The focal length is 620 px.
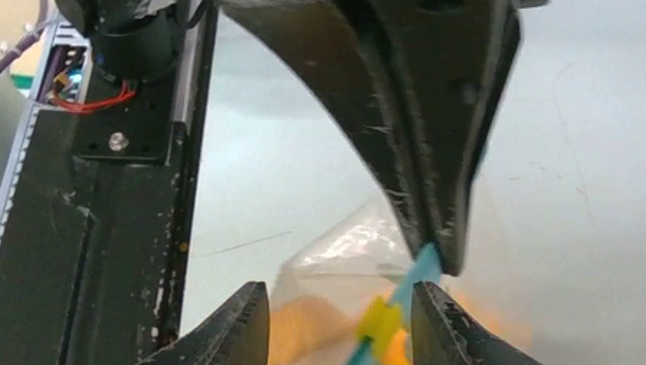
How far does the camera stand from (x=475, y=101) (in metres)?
0.14

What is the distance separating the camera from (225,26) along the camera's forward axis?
57.1 cm

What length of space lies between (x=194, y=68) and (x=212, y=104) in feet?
0.13

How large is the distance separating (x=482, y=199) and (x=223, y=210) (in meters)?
0.20

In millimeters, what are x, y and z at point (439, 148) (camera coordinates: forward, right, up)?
(150, 28, 8)

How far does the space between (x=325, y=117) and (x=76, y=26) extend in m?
0.20

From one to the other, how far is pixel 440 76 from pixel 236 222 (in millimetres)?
353

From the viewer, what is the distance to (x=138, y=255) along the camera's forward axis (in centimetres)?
44.6

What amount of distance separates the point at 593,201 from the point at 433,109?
401mm

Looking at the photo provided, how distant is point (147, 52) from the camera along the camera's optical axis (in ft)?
1.60

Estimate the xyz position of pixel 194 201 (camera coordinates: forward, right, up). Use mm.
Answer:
(480, -98, -15)

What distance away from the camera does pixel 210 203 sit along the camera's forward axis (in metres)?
0.47

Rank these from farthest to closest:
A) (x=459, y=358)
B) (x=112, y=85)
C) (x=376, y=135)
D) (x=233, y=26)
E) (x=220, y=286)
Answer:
(x=233, y=26) > (x=112, y=85) > (x=220, y=286) > (x=376, y=135) > (x=459, y=358)

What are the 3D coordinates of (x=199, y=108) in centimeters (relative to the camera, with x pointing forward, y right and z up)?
(52.2, -10.2, 6.1)

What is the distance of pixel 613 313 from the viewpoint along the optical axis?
44.2 cm

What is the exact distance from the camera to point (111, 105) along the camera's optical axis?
1.648 feet

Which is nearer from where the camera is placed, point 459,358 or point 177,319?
point 459,358

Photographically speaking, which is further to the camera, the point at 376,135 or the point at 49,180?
the point at 49,180

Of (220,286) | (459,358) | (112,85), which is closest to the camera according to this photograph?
(459,358)

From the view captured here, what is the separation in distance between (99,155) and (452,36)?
0.41 metres

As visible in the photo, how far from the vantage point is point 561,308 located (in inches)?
17.42

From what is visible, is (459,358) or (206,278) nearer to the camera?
(459,358)

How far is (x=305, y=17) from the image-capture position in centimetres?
11.7
